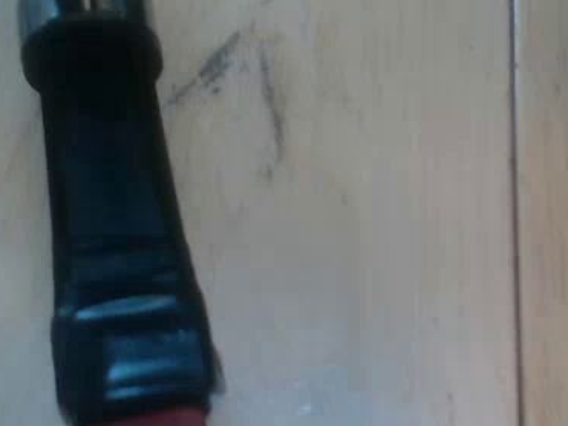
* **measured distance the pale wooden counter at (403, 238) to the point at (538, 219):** 1.5 inches
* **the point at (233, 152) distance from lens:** 11.0 inches
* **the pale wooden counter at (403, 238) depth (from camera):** 10.6 inches
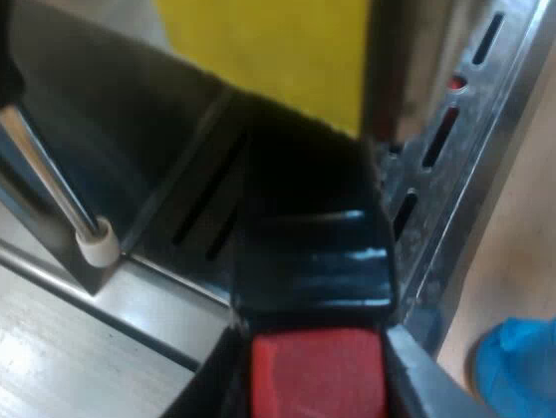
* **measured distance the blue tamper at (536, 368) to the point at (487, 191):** 3.0 inches
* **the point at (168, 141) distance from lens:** 10.1 inches
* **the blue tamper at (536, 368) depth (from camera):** 9.3 inches
